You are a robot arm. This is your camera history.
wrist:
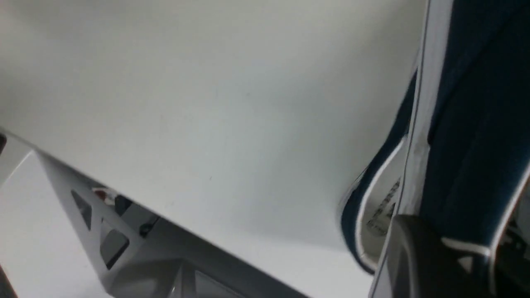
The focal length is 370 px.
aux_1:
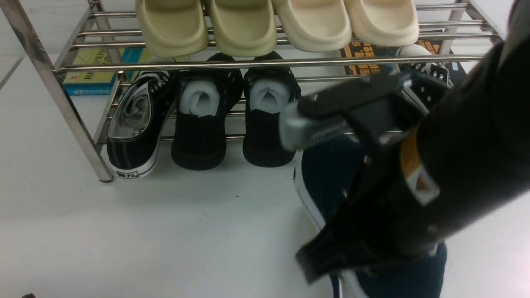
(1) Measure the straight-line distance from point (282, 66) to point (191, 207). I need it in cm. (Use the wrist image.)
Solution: 15.8
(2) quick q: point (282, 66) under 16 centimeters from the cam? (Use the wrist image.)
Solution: Nope.
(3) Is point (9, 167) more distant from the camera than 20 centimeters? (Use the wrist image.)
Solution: Yep.
